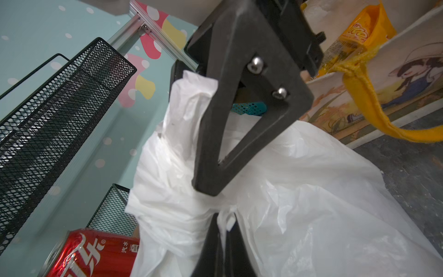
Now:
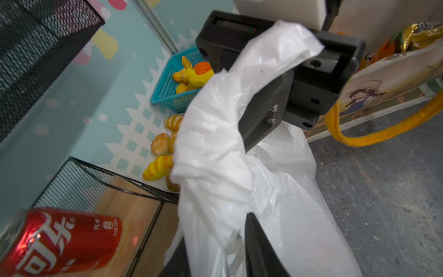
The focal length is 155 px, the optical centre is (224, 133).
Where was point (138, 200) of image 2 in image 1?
hidden
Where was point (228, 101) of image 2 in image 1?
moved
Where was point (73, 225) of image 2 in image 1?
[103, 246]
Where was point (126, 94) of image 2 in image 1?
hidden
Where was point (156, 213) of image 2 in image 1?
hidden
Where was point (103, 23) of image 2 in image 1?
[135, 71]
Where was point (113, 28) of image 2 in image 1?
[150, 74]
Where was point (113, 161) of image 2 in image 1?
hidden
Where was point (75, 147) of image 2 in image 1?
[124, 176]
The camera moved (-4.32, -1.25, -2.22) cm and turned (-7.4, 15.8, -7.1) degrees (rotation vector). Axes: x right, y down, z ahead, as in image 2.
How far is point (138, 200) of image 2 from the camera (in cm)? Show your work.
In image 1: hidden, so can't triangulate
Depth ≈ 26.6 cm
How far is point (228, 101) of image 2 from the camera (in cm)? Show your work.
In image 1: it moved, so can't triangulate
Depth ≈ 6.9 cm
